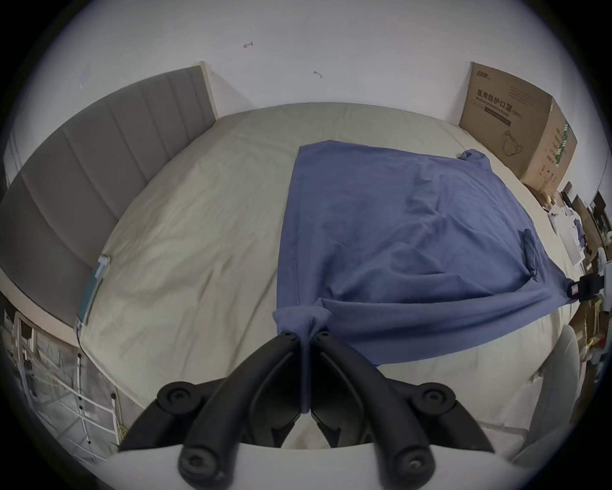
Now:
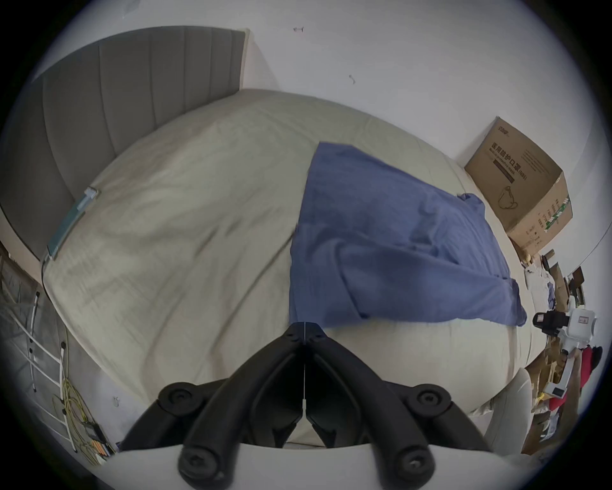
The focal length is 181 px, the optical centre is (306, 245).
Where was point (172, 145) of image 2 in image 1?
[163, 197]
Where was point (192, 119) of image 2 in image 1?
[177, 165]
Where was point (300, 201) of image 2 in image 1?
[286, 219]
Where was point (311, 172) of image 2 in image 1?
[293, 185]
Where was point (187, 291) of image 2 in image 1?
[198, 332]
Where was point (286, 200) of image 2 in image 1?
[272, 222]
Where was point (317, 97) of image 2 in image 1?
[291, 103]
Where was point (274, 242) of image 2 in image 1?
[266, 269]
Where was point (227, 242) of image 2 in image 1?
[224, 280]
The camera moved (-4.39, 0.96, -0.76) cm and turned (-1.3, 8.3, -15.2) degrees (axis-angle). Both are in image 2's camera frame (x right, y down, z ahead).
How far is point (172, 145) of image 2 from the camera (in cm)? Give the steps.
Same point in image 1: (163, 197)
Lens distortion: too large to triangulate
Depth: about 28.8 cm
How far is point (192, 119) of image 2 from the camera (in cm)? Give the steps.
Same point in image 1: (177, 165)
Lens distortion: too large to triangulate
Depth: about 38.1 cm
